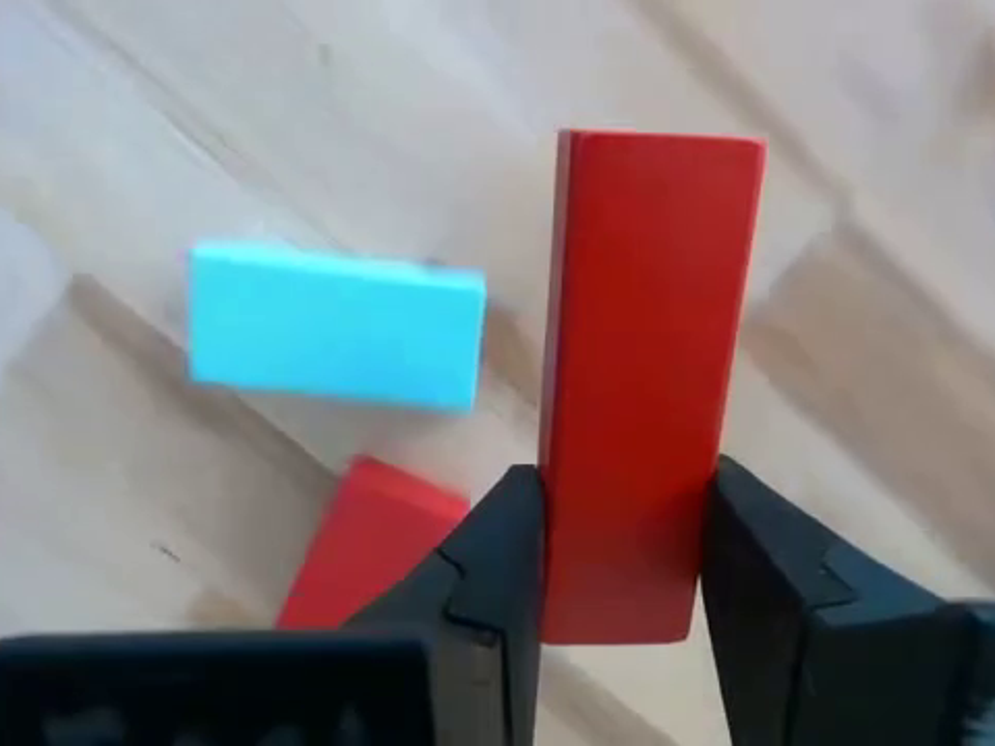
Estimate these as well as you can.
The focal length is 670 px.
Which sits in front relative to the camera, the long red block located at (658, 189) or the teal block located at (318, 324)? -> the long red block
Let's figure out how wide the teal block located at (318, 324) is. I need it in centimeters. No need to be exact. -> around 3 cm
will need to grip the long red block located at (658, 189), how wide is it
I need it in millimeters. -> around 23 mm
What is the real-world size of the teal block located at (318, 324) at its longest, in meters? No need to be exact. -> around 0.06 m
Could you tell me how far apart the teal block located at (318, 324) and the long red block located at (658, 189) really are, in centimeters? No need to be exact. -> around 9 cm
